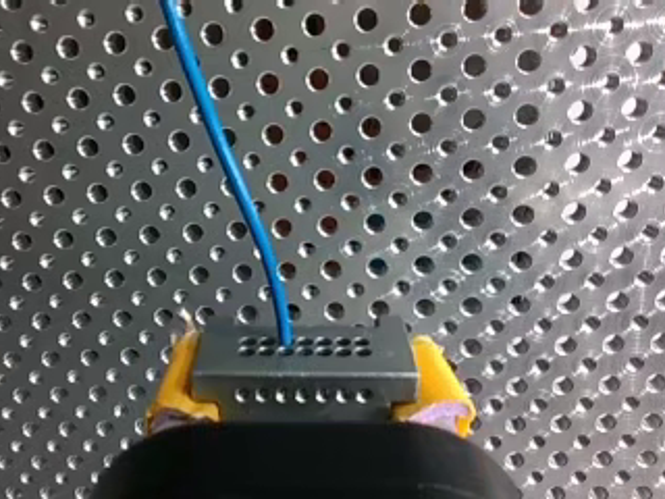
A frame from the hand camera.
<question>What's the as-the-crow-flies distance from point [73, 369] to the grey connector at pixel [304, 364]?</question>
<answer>22.9 cm</answer>
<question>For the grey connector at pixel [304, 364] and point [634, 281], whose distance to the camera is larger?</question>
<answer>point [634, 281]</answer>
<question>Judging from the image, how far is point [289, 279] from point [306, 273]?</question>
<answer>0.8 cm</answer>
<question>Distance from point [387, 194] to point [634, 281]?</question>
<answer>11.1 cm</answer>
